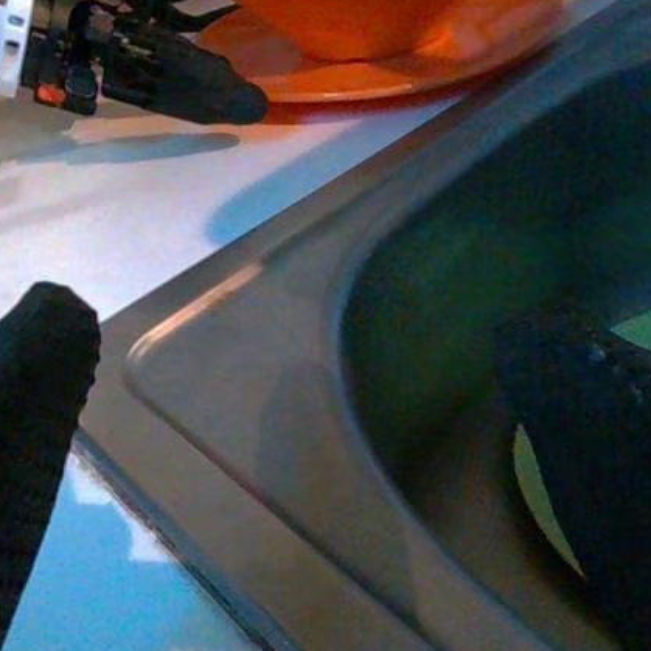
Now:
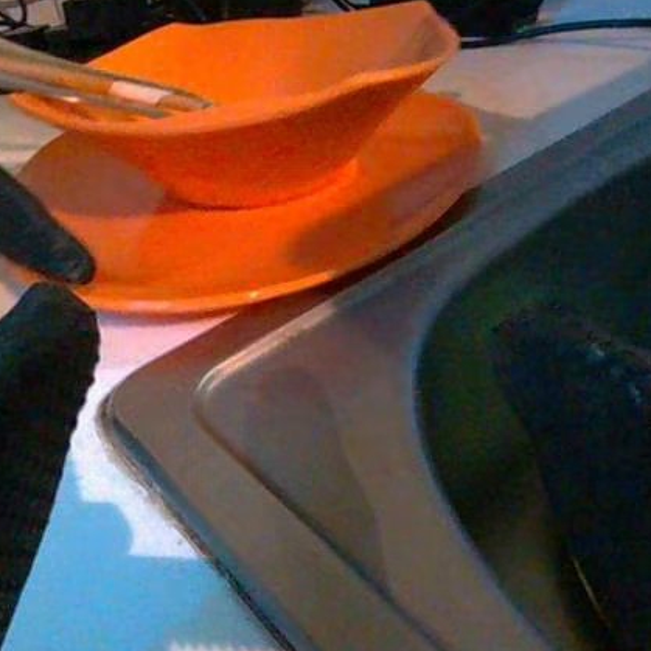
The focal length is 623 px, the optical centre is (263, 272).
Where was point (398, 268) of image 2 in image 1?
[325, 223]
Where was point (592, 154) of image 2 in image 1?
[516, 97]
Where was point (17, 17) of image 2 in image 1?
out of view
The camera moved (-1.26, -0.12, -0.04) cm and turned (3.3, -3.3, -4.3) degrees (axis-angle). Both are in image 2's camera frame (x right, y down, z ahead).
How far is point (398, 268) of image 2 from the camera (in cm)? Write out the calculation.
Same point in image 1: (325, 223)
Lens distortion: small
Corrected for the turn = (325, 223) rotated by (-3.3, 3.3, 4.3) degrees = (363, 265)
Shift in x = 363 − 398 = -35 px
Pixels from centre = 363 − 263 = 100 px
Depth = (focal length × move right − pixels from centre × move ahead) ÷ shift = (623 × (-1.26) − 100 × (-0.04)) ÷ (-35) = (-784.98 − (-4)) ÷ (-35) = -780.98 ÷ (-35) = 22.3 cm
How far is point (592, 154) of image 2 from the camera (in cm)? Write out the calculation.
Same point in image 1: (516, 97)
Lens distortion: small
Corrected for the turn = (516, 97) rotated by (-3.3, 3.3, 4.3) degrees = (566, 152)
Shift in x = 566 − 592 = -26 px
Pixels from centre = 566 − 263 = 303 px
Depth = (focal length × move right − pixels from centre × move ahead) ÷ shift = (623 × (-1.26) − 303 × (-0.04)) ÷ (-26) = (-784.98 − (-12.12)) ÷ (-26) = -772.86 ÷ (-26) = 29.7 cm
